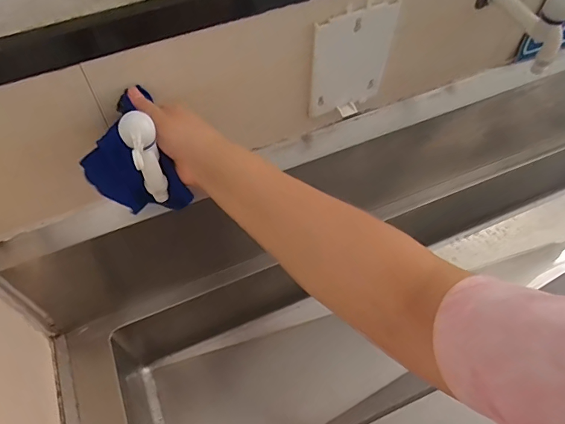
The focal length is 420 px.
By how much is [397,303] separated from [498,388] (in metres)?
0.085

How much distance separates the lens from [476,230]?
3.528 ft

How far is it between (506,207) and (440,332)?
3.485ft

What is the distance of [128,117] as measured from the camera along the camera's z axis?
0.379m

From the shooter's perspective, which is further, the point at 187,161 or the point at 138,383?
the point at 138,383

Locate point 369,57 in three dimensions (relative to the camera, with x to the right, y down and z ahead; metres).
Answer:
(0.115, -0.207, 0.572)

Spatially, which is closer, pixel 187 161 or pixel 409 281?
pixel 409 281

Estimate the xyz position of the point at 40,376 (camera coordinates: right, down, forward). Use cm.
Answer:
(-36.7, 24.9, 60.7)

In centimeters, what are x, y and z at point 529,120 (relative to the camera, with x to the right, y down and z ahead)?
(54.6, -20.2, 96.5)

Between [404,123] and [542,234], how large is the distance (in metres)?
0.607

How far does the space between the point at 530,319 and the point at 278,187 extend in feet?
0.705

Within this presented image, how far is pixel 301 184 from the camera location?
39.2 cm

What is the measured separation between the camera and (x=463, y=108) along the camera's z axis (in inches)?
28.77

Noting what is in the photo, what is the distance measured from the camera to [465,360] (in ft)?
0.903

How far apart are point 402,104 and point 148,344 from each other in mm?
681

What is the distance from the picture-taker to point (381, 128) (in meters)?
0.692

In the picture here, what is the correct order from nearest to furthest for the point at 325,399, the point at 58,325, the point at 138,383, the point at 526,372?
the point at 526,372, the point at 58,325, the point at 138,383, the point at 325,399

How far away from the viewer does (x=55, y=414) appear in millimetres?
612

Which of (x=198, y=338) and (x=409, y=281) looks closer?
(x=409, y=281)

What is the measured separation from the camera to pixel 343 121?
65.2cm

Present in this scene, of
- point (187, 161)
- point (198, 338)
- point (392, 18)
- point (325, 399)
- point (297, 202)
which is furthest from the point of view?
point (325, 399)

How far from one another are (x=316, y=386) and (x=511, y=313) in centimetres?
89.2

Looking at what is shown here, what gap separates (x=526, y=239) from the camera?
1.065m
